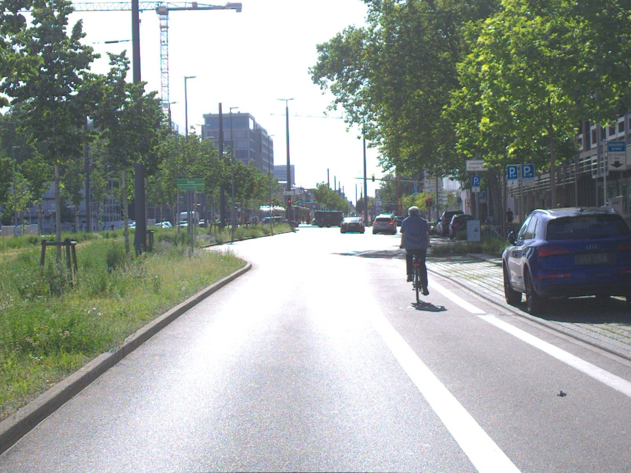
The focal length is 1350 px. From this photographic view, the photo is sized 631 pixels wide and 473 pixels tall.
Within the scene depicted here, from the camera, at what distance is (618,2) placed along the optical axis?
24827mm

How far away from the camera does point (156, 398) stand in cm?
1202

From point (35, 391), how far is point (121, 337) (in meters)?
5.58

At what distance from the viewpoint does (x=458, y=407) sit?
11.4 metres

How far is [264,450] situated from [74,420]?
2048mm

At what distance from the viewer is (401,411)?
11221 millimetres

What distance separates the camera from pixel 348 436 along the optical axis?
33.1 feet

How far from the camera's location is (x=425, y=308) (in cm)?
2508

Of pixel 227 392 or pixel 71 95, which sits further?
pixel 71 95

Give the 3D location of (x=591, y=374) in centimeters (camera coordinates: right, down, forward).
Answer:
(283, 141, 1394)

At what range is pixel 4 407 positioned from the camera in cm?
1051

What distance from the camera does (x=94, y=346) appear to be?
14512 millimetres

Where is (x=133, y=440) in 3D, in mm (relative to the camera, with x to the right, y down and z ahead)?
(-1315, 1467, 9766)

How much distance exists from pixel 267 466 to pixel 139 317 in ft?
38.4

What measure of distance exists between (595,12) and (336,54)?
4887 cm

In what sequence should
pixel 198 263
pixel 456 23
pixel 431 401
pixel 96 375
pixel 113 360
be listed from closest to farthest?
pixel 431 401 < pixel 96 375 < pixel 113 360 < pixel 198 263 < pixel 456 23

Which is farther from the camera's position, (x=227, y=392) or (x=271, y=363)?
(x=271, y=363)

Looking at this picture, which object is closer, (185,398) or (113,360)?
(185,398)

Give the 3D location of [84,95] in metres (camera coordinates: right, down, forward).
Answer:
(-4.31, -2.62, 25.18)

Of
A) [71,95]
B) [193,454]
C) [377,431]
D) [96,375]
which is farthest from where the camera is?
[71,95]

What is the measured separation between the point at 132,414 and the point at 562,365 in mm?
5660

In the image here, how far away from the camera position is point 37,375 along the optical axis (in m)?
12.5

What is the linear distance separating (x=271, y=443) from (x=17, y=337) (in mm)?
5244
